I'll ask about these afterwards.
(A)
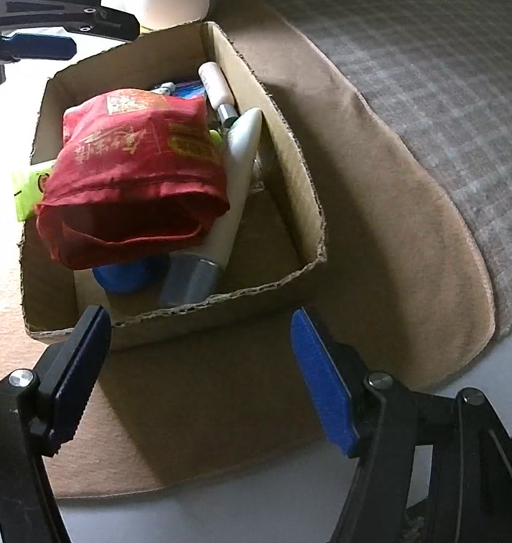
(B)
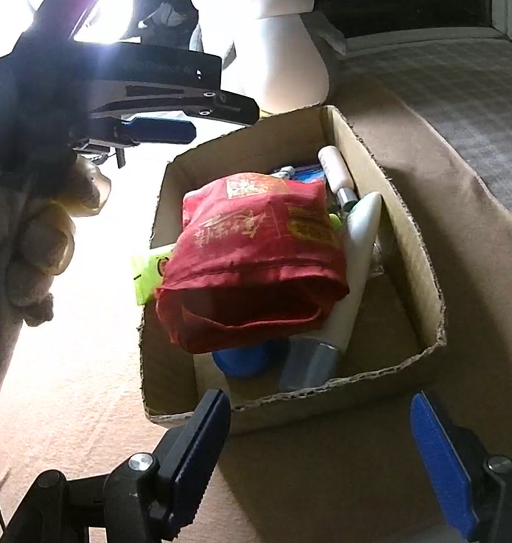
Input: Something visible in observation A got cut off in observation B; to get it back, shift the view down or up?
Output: down
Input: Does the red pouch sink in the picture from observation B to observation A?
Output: no
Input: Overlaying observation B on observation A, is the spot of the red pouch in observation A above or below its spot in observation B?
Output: above
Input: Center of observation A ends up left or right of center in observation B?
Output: right
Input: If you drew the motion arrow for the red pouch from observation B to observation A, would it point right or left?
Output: left
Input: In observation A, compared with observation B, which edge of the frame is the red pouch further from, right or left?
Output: right
